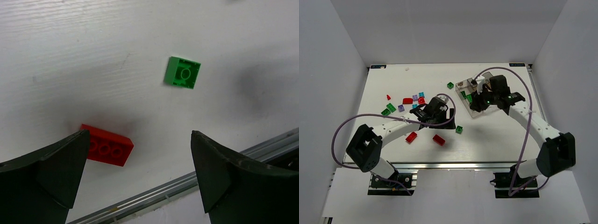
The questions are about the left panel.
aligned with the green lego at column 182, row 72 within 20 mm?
no
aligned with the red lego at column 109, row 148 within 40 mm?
no
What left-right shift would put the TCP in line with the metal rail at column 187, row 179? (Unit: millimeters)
76 mm to the right
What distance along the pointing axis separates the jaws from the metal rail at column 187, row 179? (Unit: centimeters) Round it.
3 cm
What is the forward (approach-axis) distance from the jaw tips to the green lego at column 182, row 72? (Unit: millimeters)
95 mm
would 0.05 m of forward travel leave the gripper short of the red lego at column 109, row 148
no
